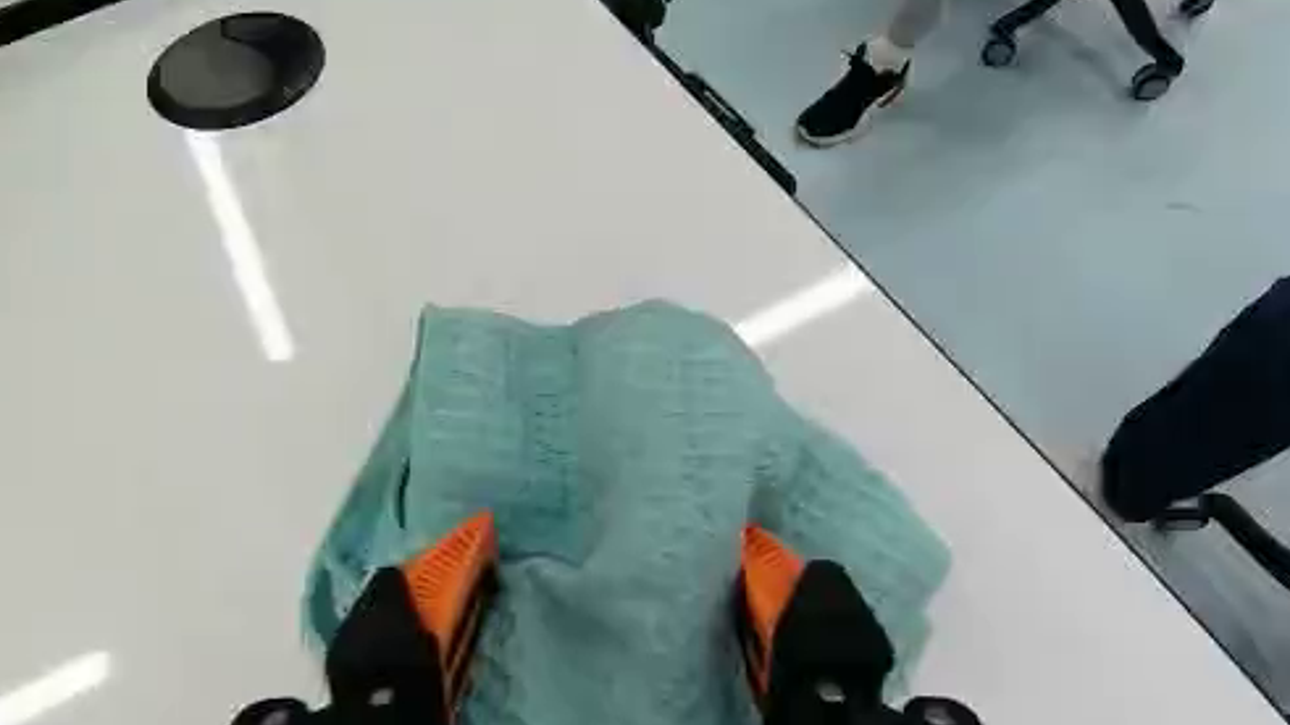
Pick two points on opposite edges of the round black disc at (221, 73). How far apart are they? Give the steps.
Physical size ≈ 9.1 cm
Edge pixels: (149, 92), (324, 48)
Size in the image = sqrt((324 - 149)^2 + (92 - 48)^2) = 180 px
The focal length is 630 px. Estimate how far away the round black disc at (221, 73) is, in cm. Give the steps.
Depth = focal length * physical size / size in the image = 630 * 9.1 / 180 = 31.9 cm
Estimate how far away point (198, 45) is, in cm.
32.9
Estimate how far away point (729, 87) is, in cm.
146.7
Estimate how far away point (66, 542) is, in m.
0.219
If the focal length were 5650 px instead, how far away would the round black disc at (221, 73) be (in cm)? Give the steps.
Depth = focal length * physical size / size in the image = 5650 * 9.1 / 180 = 285.6 cm
